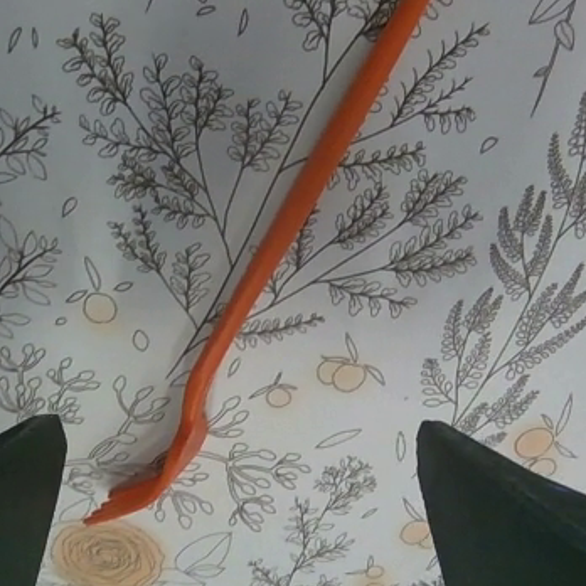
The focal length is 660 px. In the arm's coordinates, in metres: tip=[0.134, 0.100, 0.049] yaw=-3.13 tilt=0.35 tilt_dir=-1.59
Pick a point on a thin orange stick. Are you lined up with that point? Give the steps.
Thin orange stick: pixel (142, 494)
Where the gripper would land: (237, 355)
Error right in the image ≈ -0.030 m
Error up in the image ≈ -0.049 m
Image right, in the arm's axes = (cos(yaw), sin(yaw)) = (cos(-3.13), sin(-3.13)) = (-1.000, -0.012)
Image up, in the arm's axes = (-sin(yaw), cos(yaw)) = (0.012, -1.000)
Move = error right × image right + error up × image up = -0.030 × (-1.000, -0.012) + (-0.049) × (0.012, -1.000) = (0.029, 0.049) m
New position = tip + move = (0.134, 0.100) + (0.029, 0.049) = (0.163, 0.149) m
Distance to move = √(0.029² + 0.049²) = 0.057 m
Lined up (within 0.02 m)? 0.057 ≥ 0.02, so no
